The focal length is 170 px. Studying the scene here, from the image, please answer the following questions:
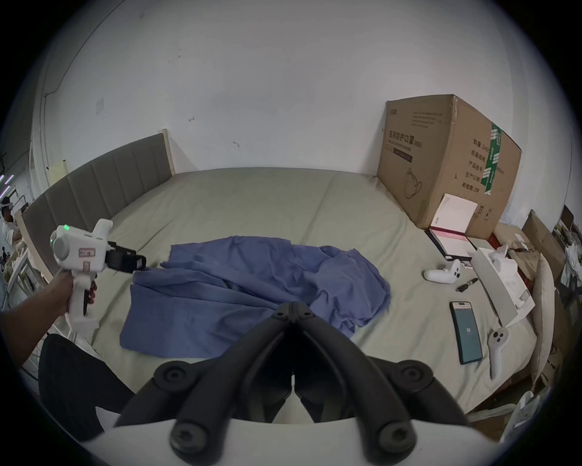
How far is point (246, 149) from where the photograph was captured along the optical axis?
1009 mm

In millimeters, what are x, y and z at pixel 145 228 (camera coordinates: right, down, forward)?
(-565, -19, 510)

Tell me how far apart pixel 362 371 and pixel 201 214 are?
25.48 inches

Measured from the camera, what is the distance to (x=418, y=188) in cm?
53.5

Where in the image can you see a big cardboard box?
[440, 158]

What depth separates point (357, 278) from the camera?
313 millimetres

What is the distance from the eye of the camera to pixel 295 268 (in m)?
0.362

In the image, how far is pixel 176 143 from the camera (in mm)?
1000

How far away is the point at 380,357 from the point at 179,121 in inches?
60.90

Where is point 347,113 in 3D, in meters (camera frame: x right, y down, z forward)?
(0.329, -0.700, 0.811)

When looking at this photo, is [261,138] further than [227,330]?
Yes

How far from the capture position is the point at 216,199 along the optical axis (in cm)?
67.5

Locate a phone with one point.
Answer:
(467, 330)

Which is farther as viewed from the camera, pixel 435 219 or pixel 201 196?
pixel 201 196

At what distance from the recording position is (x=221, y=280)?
0.318 metres

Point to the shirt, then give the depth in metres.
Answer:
(251, 283), 0.314 metres

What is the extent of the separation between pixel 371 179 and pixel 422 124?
494mm

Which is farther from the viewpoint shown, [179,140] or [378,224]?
[179,140]

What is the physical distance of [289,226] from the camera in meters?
0.514

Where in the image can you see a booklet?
[450,239]

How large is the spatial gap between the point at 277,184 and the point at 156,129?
1170 millimetres
